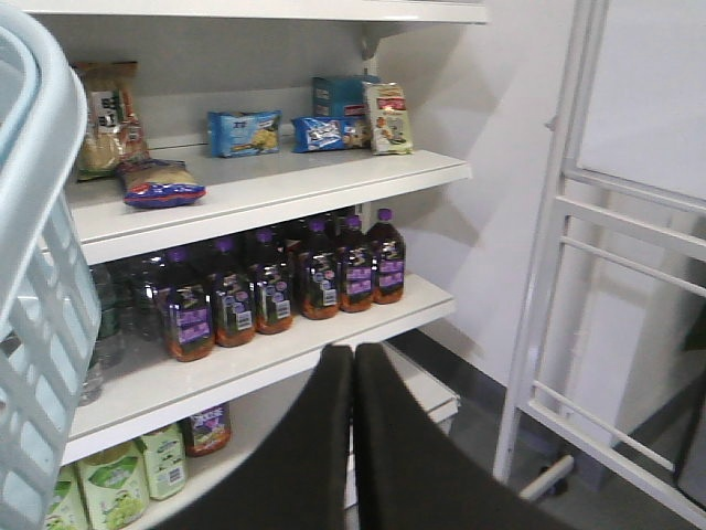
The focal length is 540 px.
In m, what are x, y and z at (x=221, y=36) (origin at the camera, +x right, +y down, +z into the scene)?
(-0.271, -0.416, 1.079)

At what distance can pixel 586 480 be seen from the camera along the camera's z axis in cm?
121.0

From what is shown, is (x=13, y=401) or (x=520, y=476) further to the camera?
(x=520, y=476)

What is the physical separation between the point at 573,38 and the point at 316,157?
500mm

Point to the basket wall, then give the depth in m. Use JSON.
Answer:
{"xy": [44, 266], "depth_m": 0.211}

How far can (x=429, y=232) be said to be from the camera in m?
1.389

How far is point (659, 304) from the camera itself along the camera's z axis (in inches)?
41.82

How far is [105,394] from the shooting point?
860 mm

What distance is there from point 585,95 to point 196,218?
0.591 meters

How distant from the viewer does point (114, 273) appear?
97.9cm

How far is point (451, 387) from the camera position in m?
1.437

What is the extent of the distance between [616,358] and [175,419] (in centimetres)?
84.3

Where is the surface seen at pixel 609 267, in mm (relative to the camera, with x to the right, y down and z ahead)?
(490, 39, 1081)

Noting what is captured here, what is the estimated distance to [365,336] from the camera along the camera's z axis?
1.021 metres

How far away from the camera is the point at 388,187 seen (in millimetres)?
962

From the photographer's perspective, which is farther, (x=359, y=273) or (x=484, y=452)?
(x=484, y=452)

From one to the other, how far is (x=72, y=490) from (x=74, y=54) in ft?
2.311
